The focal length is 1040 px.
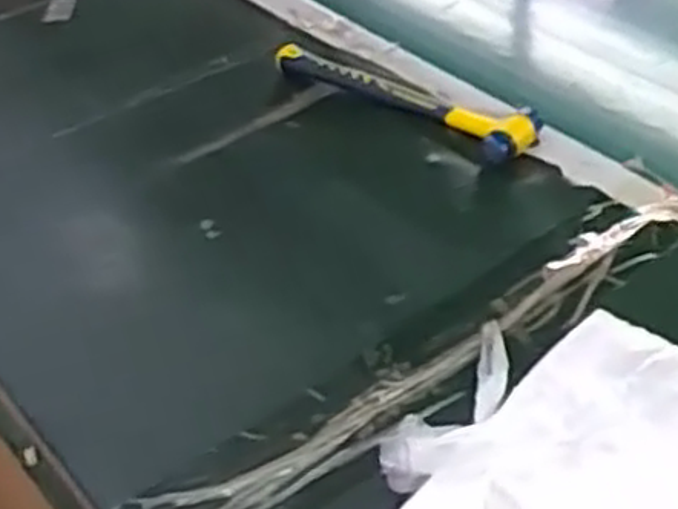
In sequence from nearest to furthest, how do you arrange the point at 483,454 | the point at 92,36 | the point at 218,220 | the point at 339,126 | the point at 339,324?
1. the point at 483,454
2. the point at 339,324
3. the point at 218,220
4. the point at 339,126
5. the point at 92,36

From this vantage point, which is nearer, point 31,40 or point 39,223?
point 39,223

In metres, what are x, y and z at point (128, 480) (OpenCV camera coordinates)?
(-0.115, 0.123, 0.576)

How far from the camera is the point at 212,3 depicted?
3.359 ft

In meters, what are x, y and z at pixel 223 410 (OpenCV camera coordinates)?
(-0.067, 0.091, 0.614)

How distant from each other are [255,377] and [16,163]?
0.317 meters

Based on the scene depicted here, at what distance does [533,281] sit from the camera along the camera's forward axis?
0.668 m

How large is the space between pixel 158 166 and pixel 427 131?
20.9 centimetres

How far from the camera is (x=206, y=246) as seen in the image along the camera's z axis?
737 mm

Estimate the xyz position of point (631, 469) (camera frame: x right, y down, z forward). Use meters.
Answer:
(0.142, 0.105, 0.501)

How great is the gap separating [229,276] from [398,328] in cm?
12.5

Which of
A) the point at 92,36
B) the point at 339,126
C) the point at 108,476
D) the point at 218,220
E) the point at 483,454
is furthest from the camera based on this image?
the point at 92,36

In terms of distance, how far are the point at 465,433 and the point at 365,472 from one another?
3.32 inches

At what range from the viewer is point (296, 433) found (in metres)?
0.596

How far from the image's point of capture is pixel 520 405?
542 mm

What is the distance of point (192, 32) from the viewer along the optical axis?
38.22 inches

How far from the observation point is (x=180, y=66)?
92.0 cm

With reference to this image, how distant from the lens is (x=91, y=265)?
725 millimetres

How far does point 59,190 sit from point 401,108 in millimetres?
274

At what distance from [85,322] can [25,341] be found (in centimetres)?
3.8

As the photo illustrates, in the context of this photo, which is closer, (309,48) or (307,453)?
(307,453)

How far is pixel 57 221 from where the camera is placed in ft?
2.526

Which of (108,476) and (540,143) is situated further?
(540,143)
